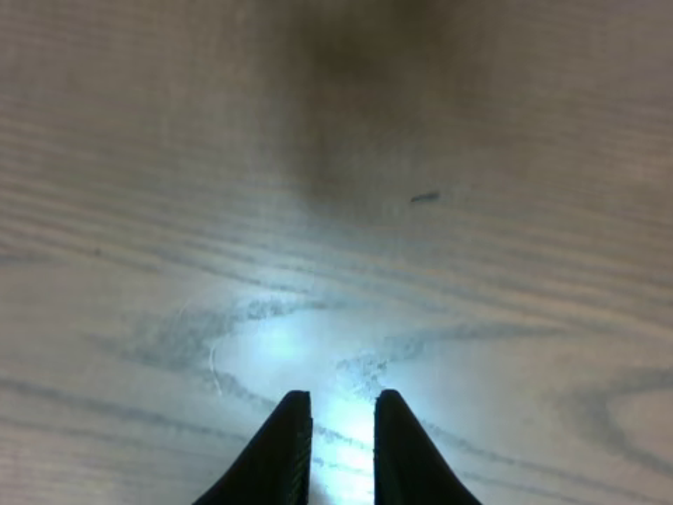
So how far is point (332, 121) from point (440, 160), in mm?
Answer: 50 millimeters.
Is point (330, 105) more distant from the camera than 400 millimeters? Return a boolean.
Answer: False
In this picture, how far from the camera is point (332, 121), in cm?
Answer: 19.8 centimeters.
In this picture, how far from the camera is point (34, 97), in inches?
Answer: 7.7 inches.
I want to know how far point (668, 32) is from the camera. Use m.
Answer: 0.191 meters.
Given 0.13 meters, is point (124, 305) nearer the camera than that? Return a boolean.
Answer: False
